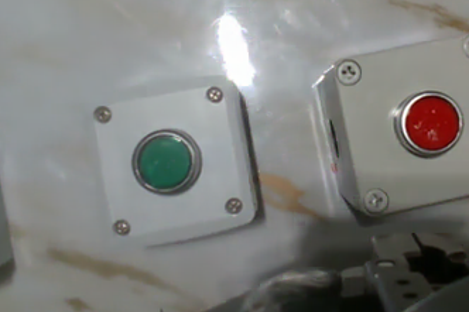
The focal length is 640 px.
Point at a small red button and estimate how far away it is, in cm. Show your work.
Position in the image: (430, 117)
Endpoints: (412, 103), (453, 143)
Span in pixels = √((453 − 412)² + (143 − 103)²) = 57 px
Actual span ≈ 2.5 cm
Distance = focal length × actual span / span in pixels = 640 × 2.5 / 57 = 28.1 cm
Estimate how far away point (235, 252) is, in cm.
36.9
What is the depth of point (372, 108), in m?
0.29
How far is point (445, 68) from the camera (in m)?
0.29
